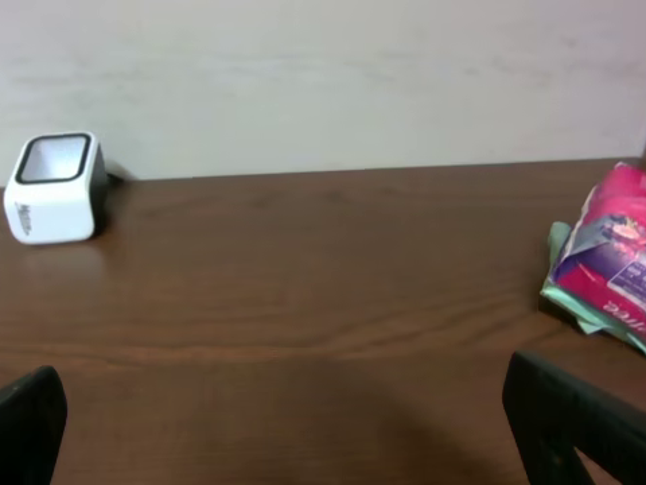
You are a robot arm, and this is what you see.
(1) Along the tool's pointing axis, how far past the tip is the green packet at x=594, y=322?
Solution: Roughly 19.5 centimeters.
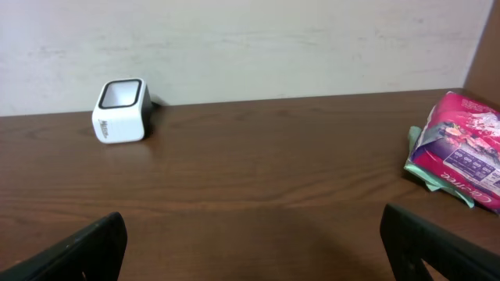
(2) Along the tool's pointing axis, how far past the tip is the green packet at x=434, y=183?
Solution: Roughly 19.4 centimeters.
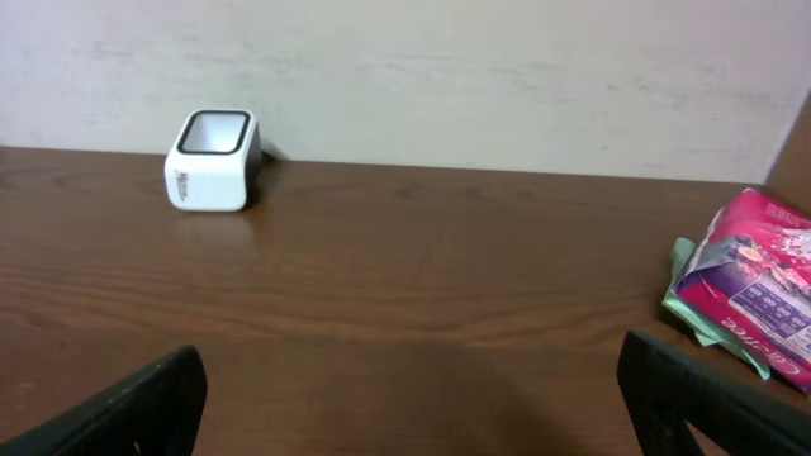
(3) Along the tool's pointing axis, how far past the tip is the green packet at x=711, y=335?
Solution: Roughly 18.2 centimeters.
